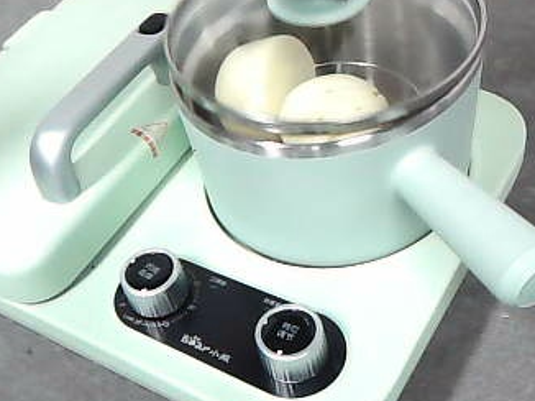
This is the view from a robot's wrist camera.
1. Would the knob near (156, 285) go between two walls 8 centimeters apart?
Yes
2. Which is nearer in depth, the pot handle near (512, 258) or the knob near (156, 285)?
pot handle
